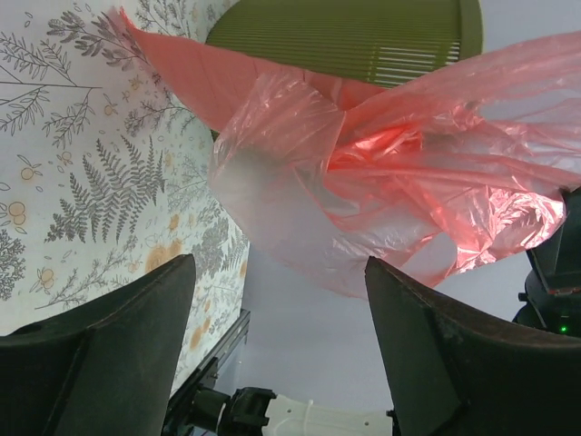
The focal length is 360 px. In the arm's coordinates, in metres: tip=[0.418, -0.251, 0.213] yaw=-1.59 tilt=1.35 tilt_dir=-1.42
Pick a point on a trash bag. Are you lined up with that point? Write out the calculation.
Trash bag: pixel (437, 174)
Going straight down, the gripper lands: left of the image
Error right in the image ~ 0.073 m
Error up in the image ~ 0.007 m
Image right, in the arm's axes = (cos(yaw), sin(yaw)) = (cos(-1.59), sin(-1.59)) = (-0.019, -1.000)
Image up, in the arm's axes = (-sin(yaw), cos(yaw)) = (1.000, -0.019)
Move = error right * image right + error up * image up = 0.073 * (-0.019, -1.000) + 0.007 * (1.000, -0.019) = (0.006, -0.073) m
Target = tip + move = (0.418, -0.251) + (0.006, -0.073) = (0.424, -0.324) m
Length of the move = sqrt(0.006**2 + (-0.073)**2) = 0.073 m
Lined up (within 0.02 m)? 0.073 >= 0.02, so no
